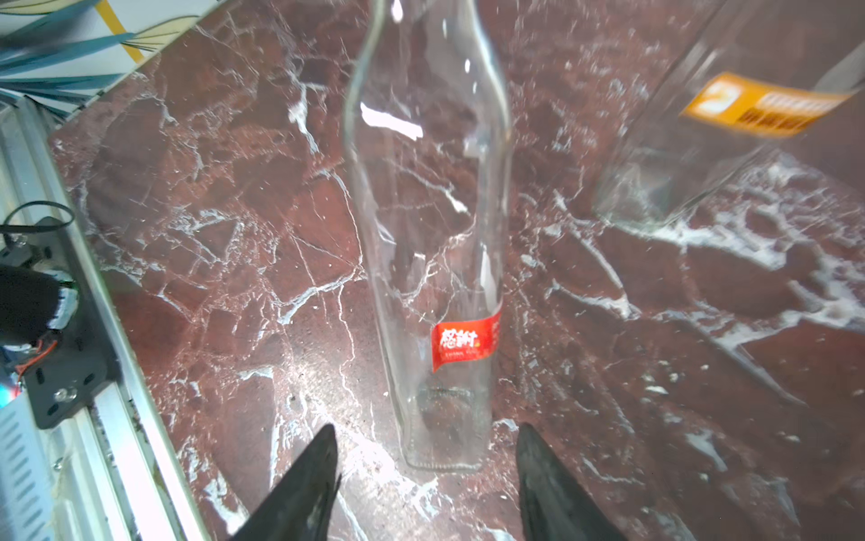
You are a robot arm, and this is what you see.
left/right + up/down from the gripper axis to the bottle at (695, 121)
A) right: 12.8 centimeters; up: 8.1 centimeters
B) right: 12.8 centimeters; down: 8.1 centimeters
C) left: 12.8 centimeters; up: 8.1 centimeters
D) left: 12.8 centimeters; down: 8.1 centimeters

A

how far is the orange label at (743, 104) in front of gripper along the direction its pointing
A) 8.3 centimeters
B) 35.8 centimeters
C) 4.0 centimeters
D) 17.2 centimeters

A

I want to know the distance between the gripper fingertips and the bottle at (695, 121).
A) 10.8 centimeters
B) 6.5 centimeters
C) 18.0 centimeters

C

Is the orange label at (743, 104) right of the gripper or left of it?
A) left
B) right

B

